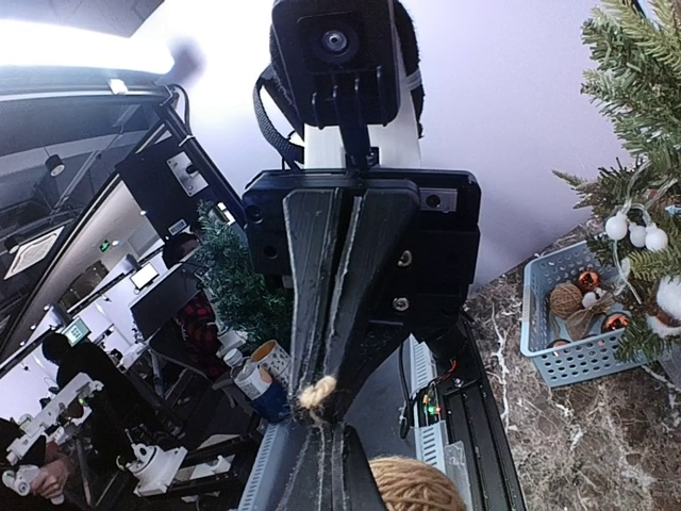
How far back from the lens is the spot at pixel (x=272, y=437)?
Options: 23.5 cm | 125.6 cm | 71.8 cm | 41.1 cm
Answer: 71.8 cm
Of the spot at pixel (x=88, y=272) and the spot at pixel (x=262, y=263), which sits deeper in the scene?
Options: the spot at pixel (x=262, y=263) | the spot at pixel (x=88, y=272)
Answer: the spot at pixel (x=88, y=272)
What's the depth of the spot at pixel (x=409, y=332) in this frame?
Options: 30.2 cm | 14.9 cm | 61.4 cm
Answer: 14.9 cm
How much deeper does the spot at pixel (x=480, y=416) sit in the image than the spot at pixel (x=599, y=350)?
Options: 6.8 cm | 11.4 cm
Answer: 11.4 cm
